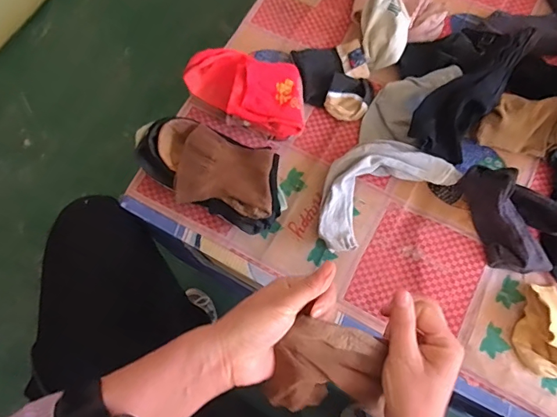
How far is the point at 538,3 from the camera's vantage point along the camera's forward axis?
2.281 ft

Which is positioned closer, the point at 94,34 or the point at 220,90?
the point at 220,90

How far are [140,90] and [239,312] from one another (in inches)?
43.50

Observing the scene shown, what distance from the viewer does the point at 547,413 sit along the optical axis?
50.6 centimetres

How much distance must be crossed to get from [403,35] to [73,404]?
594 millimetres

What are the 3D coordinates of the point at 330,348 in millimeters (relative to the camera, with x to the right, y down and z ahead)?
(44, 117, 356)

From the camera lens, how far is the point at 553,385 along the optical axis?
519 mm

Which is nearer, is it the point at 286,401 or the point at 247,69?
the point at 286,401

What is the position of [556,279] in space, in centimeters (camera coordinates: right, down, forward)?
(36.1, 9.2, 55.4)

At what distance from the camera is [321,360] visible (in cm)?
35.8

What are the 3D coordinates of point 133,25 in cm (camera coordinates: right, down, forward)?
(-46.2, -58.4, 135.7)

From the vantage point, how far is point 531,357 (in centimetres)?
51.7

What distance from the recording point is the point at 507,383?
0.513 m

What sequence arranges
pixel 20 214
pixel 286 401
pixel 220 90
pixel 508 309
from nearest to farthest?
pixel 286 401
pixel 508 309
pixel 220 90
pixel 20 214

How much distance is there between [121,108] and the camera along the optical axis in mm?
1275

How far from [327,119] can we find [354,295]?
0.846ft

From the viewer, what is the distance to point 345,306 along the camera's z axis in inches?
21.60

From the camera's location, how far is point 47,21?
4.506 ft

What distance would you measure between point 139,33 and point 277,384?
1289mm

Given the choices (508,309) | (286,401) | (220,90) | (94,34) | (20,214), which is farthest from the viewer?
(94,34)

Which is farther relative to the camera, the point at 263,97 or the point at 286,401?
the point at 263,97

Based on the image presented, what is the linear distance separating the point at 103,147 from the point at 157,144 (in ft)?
2.591

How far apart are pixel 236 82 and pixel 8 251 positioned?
0.955m
